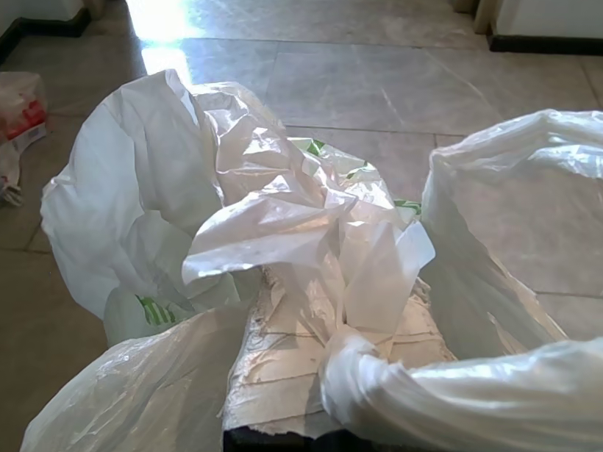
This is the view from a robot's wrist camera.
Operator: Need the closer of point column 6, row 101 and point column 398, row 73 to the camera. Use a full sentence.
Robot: Checking point column 6, row 101 against point column 398, row 73, the one with less depth is point column 6, row 101.
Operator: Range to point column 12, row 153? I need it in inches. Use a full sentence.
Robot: Point column 12, row 153 lies at roughly 40.1 inches from the camera.
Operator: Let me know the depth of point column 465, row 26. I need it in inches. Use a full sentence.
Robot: From the lens, point column 465, row 26 is about 55.6 inches away.
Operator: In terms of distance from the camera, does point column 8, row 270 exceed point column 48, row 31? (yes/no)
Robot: no
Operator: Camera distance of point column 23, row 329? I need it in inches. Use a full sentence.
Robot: In camera coordinates, point column 23, row 329 has a depth of 31.7 inches.
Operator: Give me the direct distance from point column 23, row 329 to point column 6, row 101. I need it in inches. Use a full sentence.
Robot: From point column 23, row 329 to point column 6, row 101 it is 21.7 inches.
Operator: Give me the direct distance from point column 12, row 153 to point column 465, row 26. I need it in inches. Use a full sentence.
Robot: The distance separating point column 12, row 153 and point column 465, row 26 is roughly 49.4 inches.
